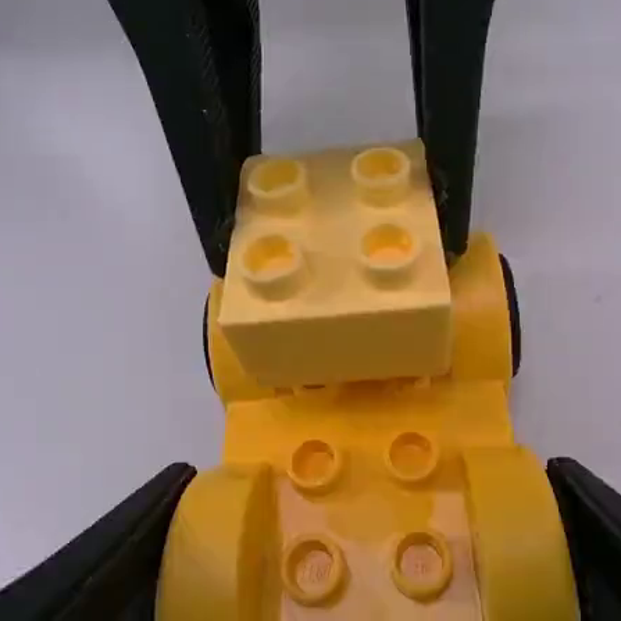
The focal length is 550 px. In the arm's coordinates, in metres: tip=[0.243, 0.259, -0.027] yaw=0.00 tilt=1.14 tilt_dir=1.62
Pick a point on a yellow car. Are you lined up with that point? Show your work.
Yellow car: at (363, 420)
Where the gripper would land if lowered vertically: (375, 493)
Error right in the picture ~ -0.001 m
Error up in the picture ~ 0.010 m
Picture right, in the arm's axes = (cos(yaw), sin(yaw)) = (cos(0.00), sin(0.00)) = (1.000, 0.000)
Picture up, in the arm's axes = (-sin(yaw), cos(yaw)) = (0.000, 1.000)
Move = error right * picture right + error up * picture up = -0.001 * (1.000, 0.000) + 0.010 * (0.000, 1.000) = (-0.001, 0.010) m
Target = tip + move = (0.243, 0.259) + (-0.001, 0.010) = (0.242, 0.269) m
Distance to move = sqrt((-0.001)**2 + 0.010**2) = 0.010 m
Lined up (within 0.02 m)? 0.010 < 0.02, so yes
